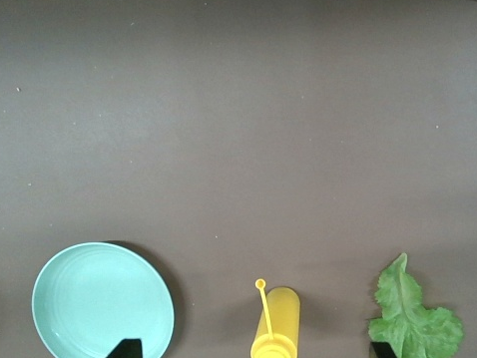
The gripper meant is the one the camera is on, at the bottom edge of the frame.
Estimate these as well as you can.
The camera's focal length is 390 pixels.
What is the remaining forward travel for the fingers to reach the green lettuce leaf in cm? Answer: 33.4 cm.
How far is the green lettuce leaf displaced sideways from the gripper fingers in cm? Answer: Right: 20.2 cm.
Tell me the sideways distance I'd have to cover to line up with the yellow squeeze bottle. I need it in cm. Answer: Right: 0.3 cm.
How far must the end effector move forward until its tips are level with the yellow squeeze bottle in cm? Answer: 20.8 cm.
